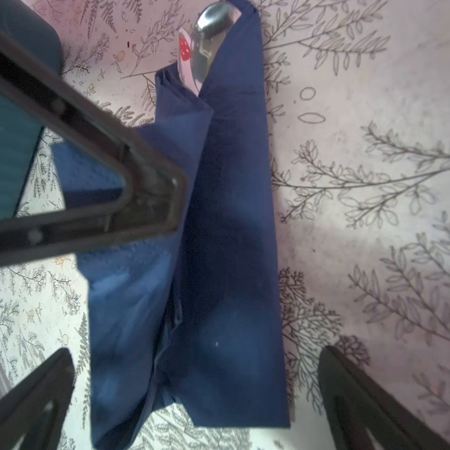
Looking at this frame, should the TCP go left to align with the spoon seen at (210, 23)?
No

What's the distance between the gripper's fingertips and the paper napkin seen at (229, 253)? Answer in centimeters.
Roughly 4.8 cm

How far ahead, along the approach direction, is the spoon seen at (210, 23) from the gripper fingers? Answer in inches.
Roughly 4.4 in

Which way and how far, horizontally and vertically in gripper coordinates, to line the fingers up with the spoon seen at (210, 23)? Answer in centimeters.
1.0 cm to the right, 11.6 cm up

